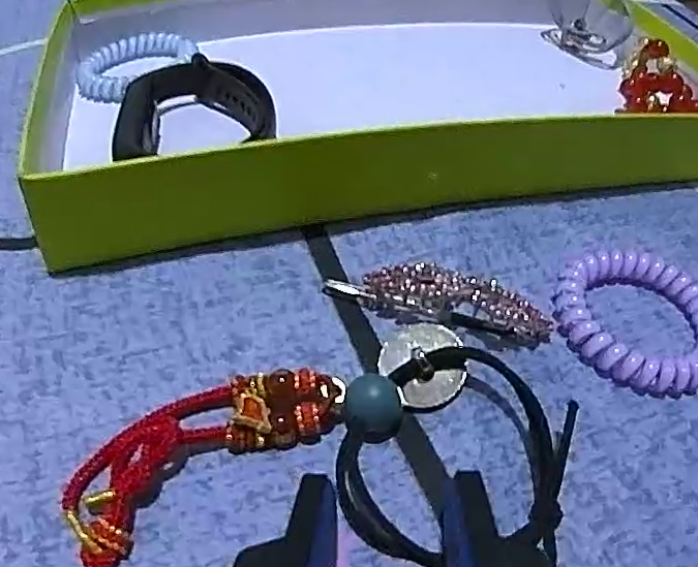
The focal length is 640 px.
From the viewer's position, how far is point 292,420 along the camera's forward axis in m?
0.138

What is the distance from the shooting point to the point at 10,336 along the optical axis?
0.155 meters

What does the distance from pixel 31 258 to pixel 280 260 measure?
3.03 inches

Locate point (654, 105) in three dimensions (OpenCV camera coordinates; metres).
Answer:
(0.129, -0.078, 0.243)

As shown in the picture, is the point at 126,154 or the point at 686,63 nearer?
the point at 126,154

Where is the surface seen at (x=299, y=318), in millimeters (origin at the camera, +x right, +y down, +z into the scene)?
(-13, 9, 165)

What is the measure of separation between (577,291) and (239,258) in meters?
0.095

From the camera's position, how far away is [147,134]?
7.90 inches

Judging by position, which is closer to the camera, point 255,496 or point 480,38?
point 255,496

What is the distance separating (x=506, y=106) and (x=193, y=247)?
14.4 centimetres

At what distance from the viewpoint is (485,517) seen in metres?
0.099

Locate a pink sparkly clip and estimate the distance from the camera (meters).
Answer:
(448, 294), 0.171 meters

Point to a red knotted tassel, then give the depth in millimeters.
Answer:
[179, 444], 132 millimeters

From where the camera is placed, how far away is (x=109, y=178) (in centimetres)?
15.5

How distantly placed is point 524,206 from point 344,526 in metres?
0.125

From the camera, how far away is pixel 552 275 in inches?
7.22

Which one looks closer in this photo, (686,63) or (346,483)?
(346,483)

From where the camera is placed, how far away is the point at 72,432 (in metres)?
0.137

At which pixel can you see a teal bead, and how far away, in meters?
[375,406], 0.139 meters

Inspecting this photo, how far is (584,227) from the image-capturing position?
19.9 cm
